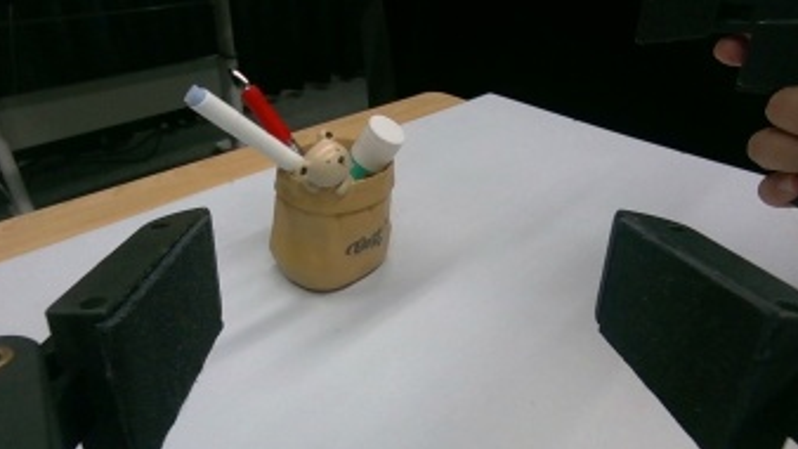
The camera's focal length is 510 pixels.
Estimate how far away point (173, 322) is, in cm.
8.4
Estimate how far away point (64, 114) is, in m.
1.531
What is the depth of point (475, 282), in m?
0.358
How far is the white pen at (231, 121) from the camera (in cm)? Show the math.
True span ≈ 7.2 cm
Endpoints: (188, 92), (300, 166)
Span in the image = sqrt((300 - 188)^2 + (166 - 92)^2) = 134 px
Distance = focal length * true span / span in the image = 510 * 7.2 / 134 = 27.4 cm
